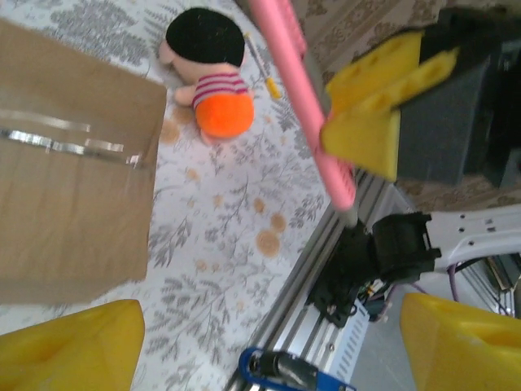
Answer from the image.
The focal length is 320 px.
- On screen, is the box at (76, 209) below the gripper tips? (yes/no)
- No.
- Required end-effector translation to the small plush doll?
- You'd move 7.8 cm to the left, 7.0 cm up and 37.3 cm forward.
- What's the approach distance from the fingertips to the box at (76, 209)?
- Roughly 7.2 cm ahead of the tips.
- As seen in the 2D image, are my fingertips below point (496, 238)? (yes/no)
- Yes.
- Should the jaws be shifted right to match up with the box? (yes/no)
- No
